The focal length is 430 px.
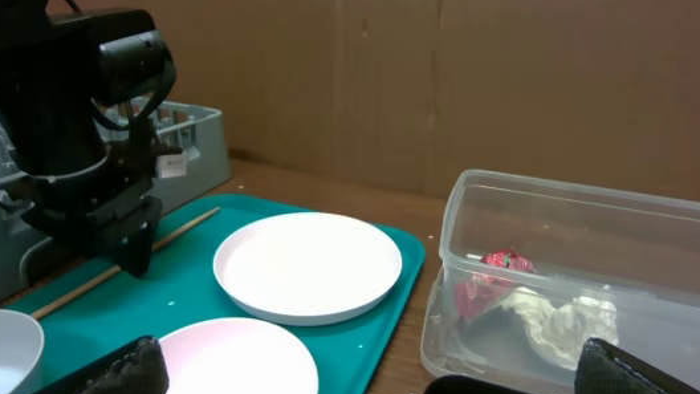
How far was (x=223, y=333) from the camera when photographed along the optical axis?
302mm

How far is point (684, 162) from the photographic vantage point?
0.49m

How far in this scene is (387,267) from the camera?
0.43m

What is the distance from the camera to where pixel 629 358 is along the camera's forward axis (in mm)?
77

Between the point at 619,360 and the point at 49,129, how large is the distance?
1.282 feet

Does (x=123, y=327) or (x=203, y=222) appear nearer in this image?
(x=123, y=327)

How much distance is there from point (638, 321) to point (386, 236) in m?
0.25

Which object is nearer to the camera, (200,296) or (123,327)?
(123,327)

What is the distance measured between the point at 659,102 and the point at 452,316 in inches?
15.09

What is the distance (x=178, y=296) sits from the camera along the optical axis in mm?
402

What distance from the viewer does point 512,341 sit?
305 mm

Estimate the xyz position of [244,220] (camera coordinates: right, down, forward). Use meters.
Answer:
(-0.130, 0.030, 0.541)

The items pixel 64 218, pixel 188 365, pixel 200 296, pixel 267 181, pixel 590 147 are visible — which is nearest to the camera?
pixel 188 365

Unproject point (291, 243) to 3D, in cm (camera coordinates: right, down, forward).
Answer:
(-6.5, 5.2, 48.1)

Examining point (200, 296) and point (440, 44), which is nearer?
point (200, 296)

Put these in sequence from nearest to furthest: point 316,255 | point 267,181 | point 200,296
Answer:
point 200,296 → point 316,255 → point 267,181

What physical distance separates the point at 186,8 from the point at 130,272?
0.47 metres

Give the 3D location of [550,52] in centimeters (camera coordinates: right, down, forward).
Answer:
(24.2, -17.4, 50.8)

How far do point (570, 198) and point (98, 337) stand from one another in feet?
1.44

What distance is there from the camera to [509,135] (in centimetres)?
56.3

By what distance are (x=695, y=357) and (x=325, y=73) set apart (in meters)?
0.53

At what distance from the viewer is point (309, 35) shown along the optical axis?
620 millimetres

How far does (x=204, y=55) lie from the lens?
2.308 feet
